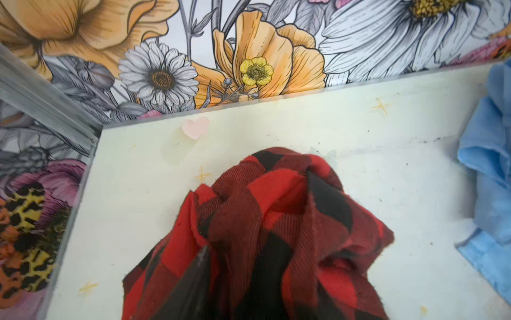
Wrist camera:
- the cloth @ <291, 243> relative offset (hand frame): Right: 0.016 m; up: 0.029 m; back: 0.015 m
